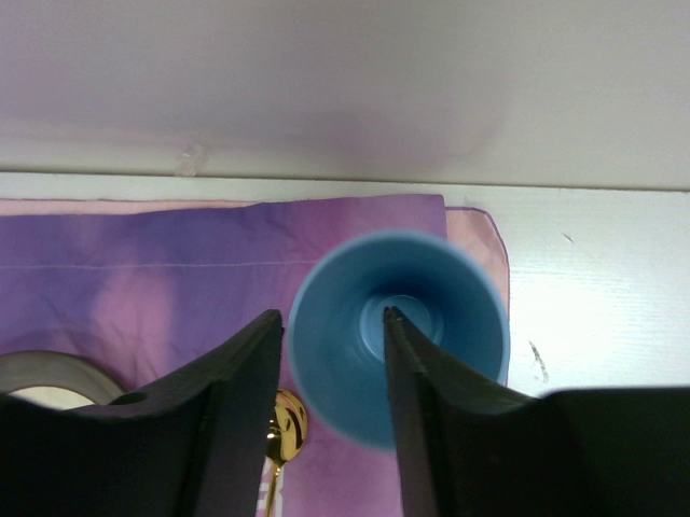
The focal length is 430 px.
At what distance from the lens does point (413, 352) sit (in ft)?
0.33

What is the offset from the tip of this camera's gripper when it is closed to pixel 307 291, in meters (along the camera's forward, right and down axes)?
(0.021, -0.010, -0.007)

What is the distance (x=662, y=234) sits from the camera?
0.916ft

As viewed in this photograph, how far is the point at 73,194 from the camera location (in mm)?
348

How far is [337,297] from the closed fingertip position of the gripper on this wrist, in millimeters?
40

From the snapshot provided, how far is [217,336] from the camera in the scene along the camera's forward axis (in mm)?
300

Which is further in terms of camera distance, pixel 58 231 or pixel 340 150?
pixel 58 231

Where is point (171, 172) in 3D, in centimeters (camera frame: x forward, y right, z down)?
(33.7, -13.9, -7.1)

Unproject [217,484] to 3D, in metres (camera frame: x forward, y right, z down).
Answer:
(0.072, -0.022, 0.038)

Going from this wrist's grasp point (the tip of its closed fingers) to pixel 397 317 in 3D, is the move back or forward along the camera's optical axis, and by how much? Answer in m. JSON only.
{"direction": "back", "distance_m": 0.019}

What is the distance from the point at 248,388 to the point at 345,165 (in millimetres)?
227

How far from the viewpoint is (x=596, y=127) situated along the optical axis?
222mm

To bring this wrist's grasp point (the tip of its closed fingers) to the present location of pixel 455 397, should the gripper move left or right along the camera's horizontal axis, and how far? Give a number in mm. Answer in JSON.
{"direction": "right", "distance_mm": 23}

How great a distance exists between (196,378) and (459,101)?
0.18 m

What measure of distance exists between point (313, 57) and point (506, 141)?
123 mm

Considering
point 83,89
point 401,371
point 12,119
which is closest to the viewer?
point 401,371

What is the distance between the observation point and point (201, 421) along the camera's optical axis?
2.58 inches

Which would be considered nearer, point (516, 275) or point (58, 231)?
point (516, 275)

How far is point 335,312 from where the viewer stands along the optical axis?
0.19 meters

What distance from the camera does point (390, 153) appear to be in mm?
274

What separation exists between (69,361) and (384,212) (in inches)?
9.41

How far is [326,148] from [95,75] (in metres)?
0.13

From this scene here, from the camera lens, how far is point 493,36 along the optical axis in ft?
0.54

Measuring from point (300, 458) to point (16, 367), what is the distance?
0.685 feet

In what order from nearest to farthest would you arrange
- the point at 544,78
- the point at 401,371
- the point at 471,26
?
the point at 401,371 → the point at 471,26 → the point at 544,78

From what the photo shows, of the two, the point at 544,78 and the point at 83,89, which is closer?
the point at 544,78

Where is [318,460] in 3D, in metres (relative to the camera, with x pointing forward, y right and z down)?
(0.278, -0.019, 0.130)
